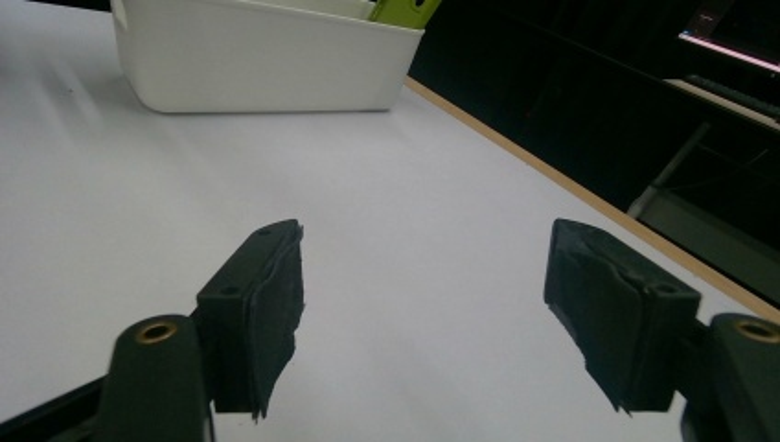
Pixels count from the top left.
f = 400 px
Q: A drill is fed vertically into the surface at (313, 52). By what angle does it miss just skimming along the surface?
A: 3°
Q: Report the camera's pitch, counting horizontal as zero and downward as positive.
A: 34°
